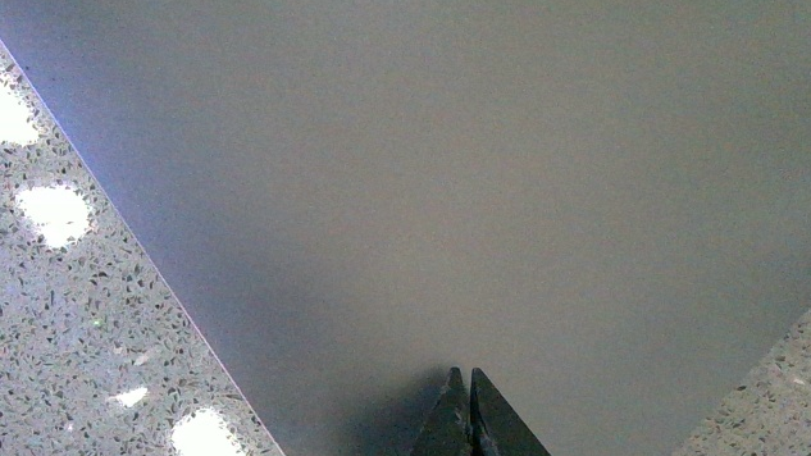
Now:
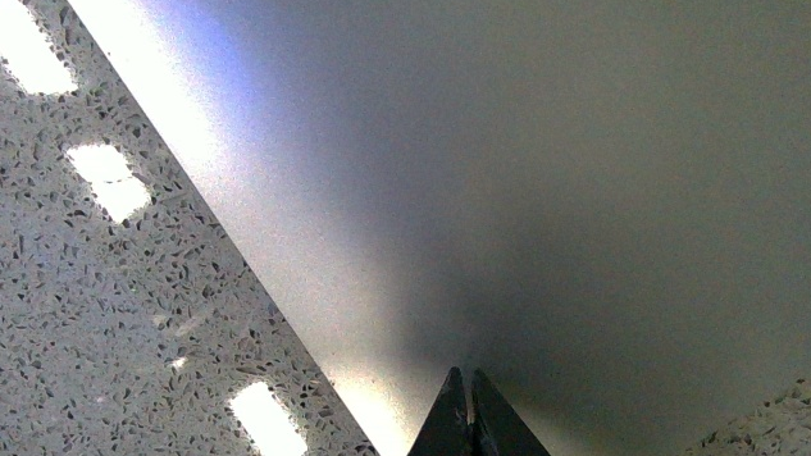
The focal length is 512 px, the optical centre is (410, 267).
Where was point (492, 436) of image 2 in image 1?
on the gripper
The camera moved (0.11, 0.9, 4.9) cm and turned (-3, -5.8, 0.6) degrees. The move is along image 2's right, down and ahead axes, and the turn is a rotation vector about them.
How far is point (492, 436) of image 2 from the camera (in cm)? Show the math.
Match in image 1: it moves with the camera, so can't triangulate
Depth by eye ≈ 7.8 cm
